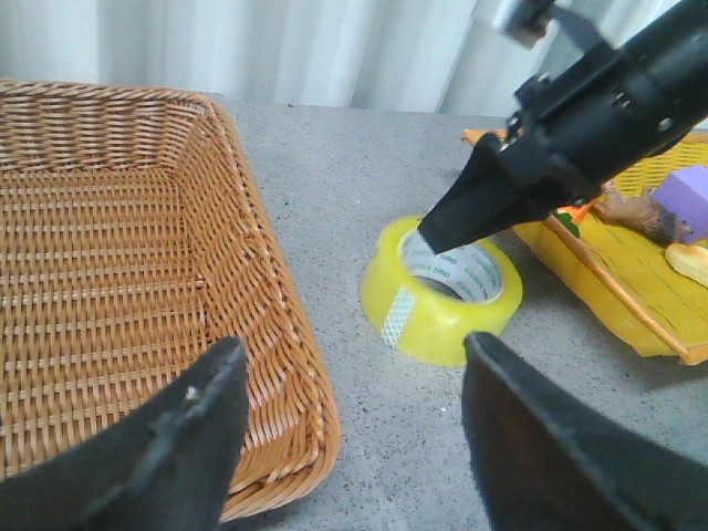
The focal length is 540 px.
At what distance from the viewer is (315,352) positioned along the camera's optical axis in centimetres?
27.8

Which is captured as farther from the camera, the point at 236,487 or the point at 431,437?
the point at 431,437

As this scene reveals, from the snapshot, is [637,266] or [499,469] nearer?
[499,469]

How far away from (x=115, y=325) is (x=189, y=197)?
0.122 meters

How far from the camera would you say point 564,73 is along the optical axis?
0.273 meters

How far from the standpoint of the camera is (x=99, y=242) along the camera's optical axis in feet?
1.201

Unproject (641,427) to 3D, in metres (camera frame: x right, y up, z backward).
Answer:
(0.201, -0.129, -0.387)

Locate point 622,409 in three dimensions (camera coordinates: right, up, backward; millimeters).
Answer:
(192, -119, -395)

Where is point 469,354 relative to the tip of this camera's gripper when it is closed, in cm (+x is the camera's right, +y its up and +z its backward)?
(2.3, 1.1, 0.9)

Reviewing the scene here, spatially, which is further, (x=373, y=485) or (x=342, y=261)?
(x=342, y=261)

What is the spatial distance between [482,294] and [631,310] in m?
0.101

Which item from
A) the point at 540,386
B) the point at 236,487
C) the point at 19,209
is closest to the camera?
the point at 540,386

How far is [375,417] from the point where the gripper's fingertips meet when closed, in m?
0.233

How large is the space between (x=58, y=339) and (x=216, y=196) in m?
0.133

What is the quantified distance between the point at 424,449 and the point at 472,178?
0.164m

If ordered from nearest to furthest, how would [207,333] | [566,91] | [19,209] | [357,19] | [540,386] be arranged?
[540,386]
[566,91]
[207,333]
[19,209]
[357,19]

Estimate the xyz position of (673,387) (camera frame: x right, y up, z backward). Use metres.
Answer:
(0.246, -0.111, -0.425)

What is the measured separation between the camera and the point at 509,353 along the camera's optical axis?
0.102m

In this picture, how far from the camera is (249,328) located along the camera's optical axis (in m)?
0.312

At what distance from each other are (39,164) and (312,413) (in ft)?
0.975

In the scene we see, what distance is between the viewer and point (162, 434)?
0.072 metres

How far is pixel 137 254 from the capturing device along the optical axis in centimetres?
36.7

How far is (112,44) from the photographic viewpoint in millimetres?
535

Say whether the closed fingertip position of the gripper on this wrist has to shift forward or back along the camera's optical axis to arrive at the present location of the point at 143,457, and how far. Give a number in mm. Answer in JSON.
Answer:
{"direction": "back", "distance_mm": 51}

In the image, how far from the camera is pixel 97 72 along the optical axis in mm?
544

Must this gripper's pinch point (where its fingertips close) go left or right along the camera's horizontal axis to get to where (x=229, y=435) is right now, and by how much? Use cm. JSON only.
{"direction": "left", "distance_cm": 2.1}
